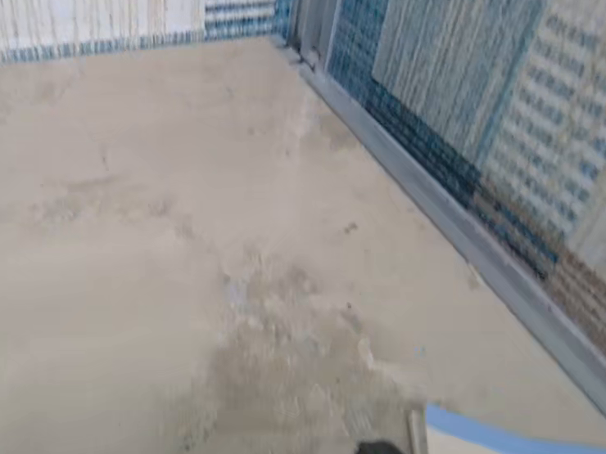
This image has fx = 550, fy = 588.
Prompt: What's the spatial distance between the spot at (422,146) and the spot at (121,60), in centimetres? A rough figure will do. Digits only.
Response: 24

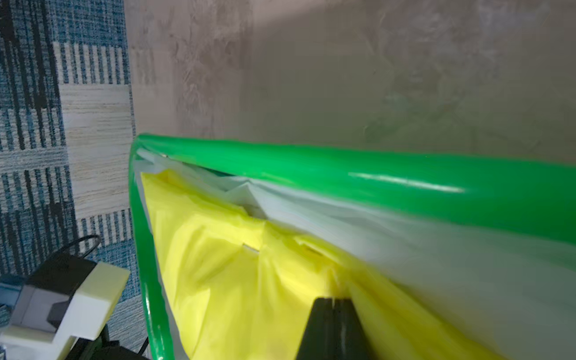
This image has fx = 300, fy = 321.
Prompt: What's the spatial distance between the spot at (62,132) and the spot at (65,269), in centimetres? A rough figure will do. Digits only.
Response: 54

